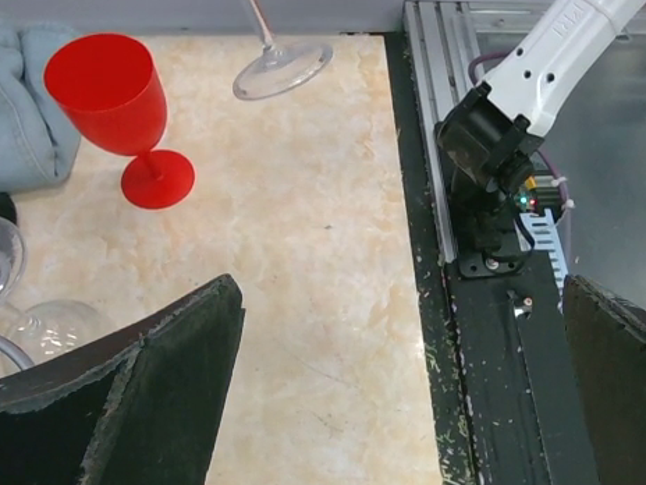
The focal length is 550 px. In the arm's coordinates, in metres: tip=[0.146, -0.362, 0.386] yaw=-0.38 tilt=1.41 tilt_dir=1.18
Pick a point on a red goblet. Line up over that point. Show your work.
Red goblet: at (103, 80)
Spot straight below the gripper: (381, 461)
Gap right in the picture: about -0.249 m
Gap up in the picture: about 0.281 m
Picture right, in the arm's axes = (cos(yaw), sin(yaw)) = (cos(-0.38), sin(-0.38)) = (0.929, -0.371)
Picture up, in the arm's axes = (-sin(yaw), cos(yaw)) = (0.371, 0.929)
Move = gap right * picture right + gap up * picture up = -0.249 * (0.929, -0.371) + 0.281 * (0.371, 0.929) = (-0.127, 0.353) m
Goal = tip + move = (0.146, -0.362) + (-0.127, 0.353) = (0.019, -0.009) m
Distance to move = sqrt((-0.127)^2 + 0.353^2) = 0.375 m
Lined up already (within 0.02 m)? 0.375 >= 0.02, so no
